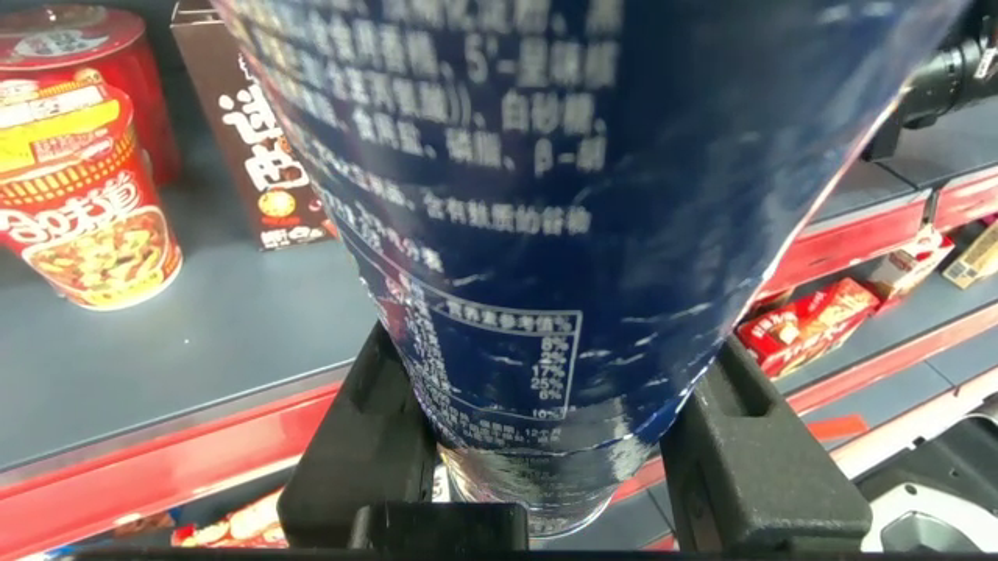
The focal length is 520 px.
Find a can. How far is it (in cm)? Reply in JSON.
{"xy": [84, 226], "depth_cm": 25.7}
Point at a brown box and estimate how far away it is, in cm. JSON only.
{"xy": [289, 220], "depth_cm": 33.0}
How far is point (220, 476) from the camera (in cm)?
27.1
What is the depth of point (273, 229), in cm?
33.1
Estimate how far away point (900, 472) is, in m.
0.37
